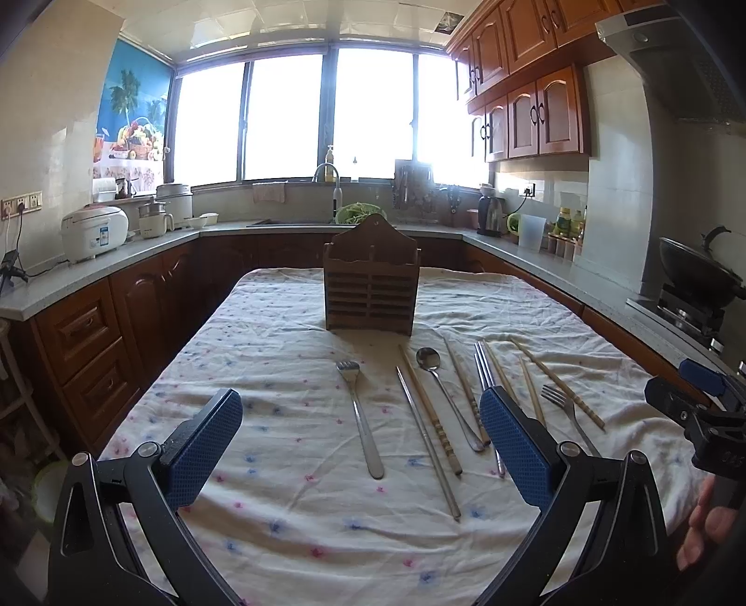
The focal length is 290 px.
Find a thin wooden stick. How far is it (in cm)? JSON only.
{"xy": [452, 457], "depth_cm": 22.9}
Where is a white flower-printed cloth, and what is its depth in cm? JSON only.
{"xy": [291, 516], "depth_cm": 16.8}
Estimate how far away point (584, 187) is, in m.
1.011
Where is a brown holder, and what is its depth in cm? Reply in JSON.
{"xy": [371, 264], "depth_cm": 42.6}
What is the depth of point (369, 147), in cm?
190.4
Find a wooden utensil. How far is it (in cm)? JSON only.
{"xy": [563, 386], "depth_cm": 31.2}
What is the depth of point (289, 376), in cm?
34.3
